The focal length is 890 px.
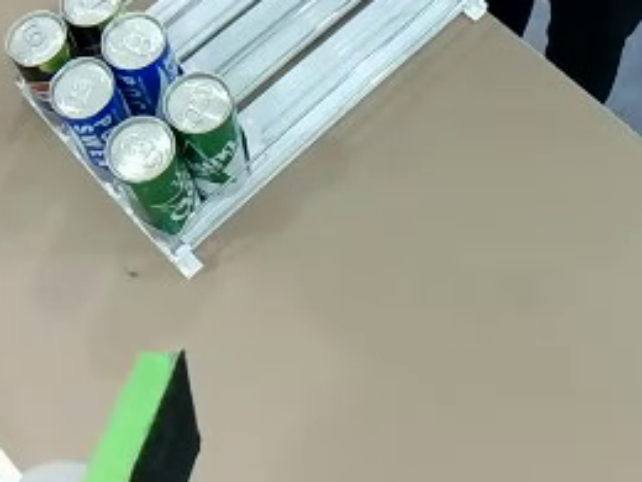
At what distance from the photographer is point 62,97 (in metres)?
0.65

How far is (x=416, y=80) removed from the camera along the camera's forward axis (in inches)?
31.46

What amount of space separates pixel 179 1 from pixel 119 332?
31.9cm

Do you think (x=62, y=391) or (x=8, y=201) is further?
(x=8, y=201)

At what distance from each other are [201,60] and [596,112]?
0.37 m

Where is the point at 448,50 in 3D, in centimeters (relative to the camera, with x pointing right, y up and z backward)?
(11.7, 17.6, -80.8)

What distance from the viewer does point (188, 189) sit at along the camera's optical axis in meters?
0.71

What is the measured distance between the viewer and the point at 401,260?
74.6cm

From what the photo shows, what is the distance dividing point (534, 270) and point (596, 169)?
4.48 inches

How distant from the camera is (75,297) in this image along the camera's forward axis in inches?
29.39

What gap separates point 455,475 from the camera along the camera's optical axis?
68.9 cm

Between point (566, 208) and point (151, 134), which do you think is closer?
point (151, 134)

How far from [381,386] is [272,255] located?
0.468 feet

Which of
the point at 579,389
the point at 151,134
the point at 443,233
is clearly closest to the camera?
the point at 151,134

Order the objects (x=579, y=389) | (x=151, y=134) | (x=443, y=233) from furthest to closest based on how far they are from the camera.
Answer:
(x=443, y=233) → (x=579, y=389) → (x=151, y=134)

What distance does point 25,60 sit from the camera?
0.68 meters

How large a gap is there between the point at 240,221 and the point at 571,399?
315mm

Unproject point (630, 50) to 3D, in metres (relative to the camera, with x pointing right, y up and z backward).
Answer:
(0.663, 0.401, -1.794)

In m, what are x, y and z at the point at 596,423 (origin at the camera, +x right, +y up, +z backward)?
(0.222, -0.154, -0.697)

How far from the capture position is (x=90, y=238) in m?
0.76

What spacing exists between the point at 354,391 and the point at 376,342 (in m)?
0.04

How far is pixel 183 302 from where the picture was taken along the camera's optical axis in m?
0.74

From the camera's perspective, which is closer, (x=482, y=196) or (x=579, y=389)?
(x=579, y=389)
